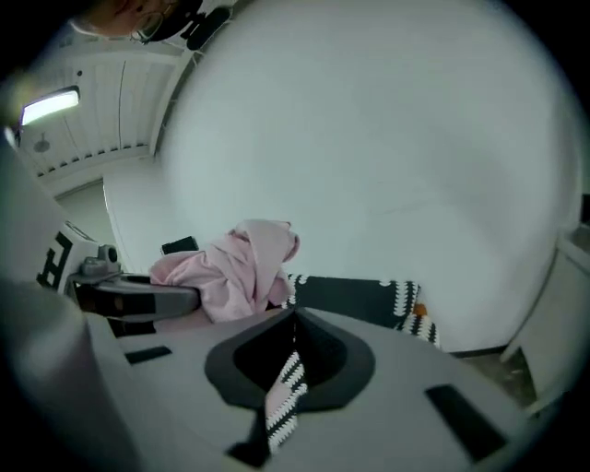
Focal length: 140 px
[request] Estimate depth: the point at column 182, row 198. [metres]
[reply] It's roughly 1.375 metres from the lens.
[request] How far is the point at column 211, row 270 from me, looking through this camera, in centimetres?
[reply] That's 14.4 centimetres.
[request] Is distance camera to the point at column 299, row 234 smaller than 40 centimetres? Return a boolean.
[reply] false
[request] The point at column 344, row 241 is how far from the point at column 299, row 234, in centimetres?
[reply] The distance is about 21.8 centimetres.
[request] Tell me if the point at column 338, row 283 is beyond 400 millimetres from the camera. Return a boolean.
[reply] true
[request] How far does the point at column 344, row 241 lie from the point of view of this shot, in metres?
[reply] 0.566 metres from the camera.
